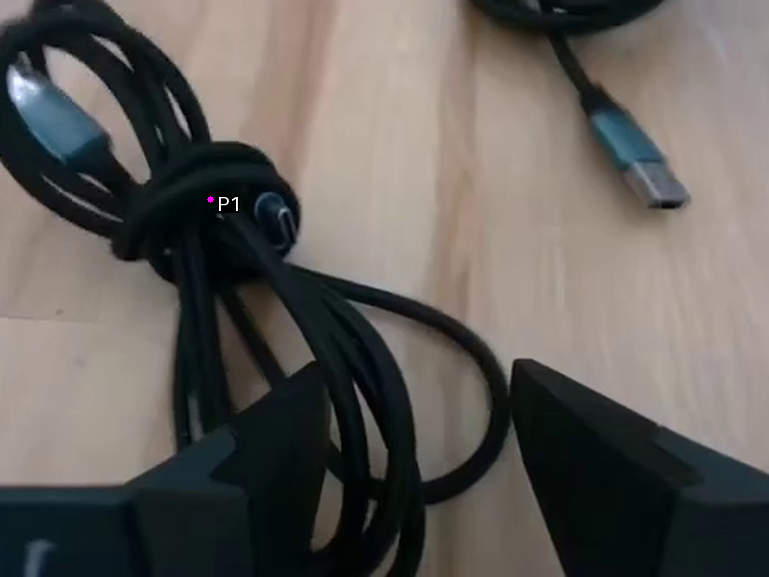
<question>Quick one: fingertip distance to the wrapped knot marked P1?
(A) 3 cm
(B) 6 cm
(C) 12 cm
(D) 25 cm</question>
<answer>(B) 6 cm</answer>
